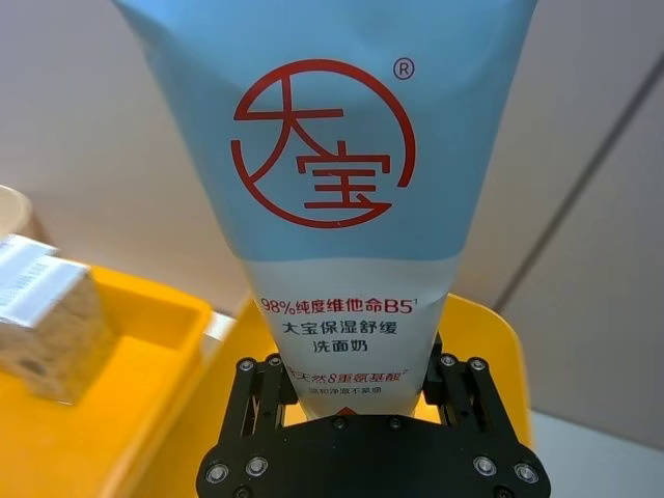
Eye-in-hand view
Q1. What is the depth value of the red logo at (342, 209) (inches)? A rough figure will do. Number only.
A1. 3

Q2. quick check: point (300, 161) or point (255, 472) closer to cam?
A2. point (300, 161)

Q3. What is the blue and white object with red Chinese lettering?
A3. A tube of face wash

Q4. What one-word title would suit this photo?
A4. Skincare

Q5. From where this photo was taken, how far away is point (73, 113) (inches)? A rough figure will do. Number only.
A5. 13

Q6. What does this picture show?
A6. A black gripper holds a blue and white tube of Dabao face wash above yellow bins, with a pale grey surface behind.

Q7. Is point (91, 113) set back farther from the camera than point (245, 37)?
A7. yes

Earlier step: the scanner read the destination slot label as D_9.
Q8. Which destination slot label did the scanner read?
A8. D_9

